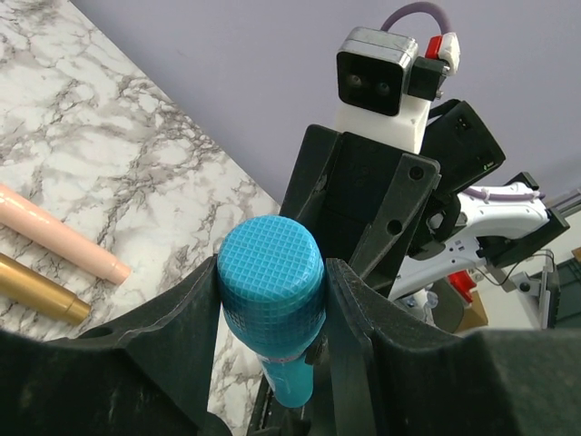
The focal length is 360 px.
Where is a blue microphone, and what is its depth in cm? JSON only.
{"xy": [270, 270], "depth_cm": 11.8}
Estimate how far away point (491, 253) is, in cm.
50.9
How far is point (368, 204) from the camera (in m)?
0.22
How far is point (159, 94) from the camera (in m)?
0.73
